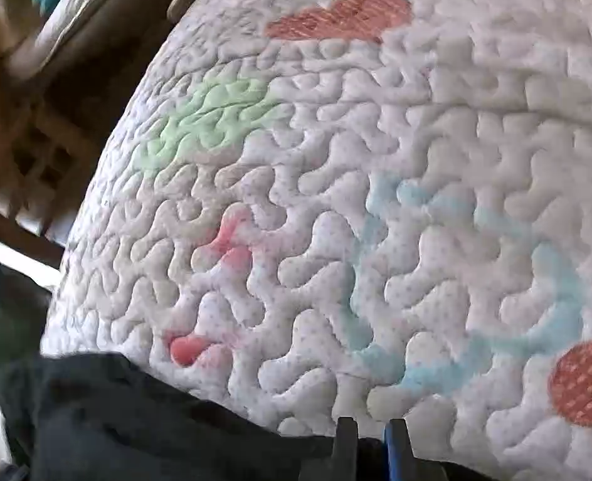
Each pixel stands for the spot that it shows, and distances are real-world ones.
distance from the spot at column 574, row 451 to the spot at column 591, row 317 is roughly 5.2 cm
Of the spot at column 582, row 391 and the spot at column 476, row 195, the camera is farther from the spot at column 476, row 195.
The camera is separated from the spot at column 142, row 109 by 27.2 cm.
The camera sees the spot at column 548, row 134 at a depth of 14.5 cm.
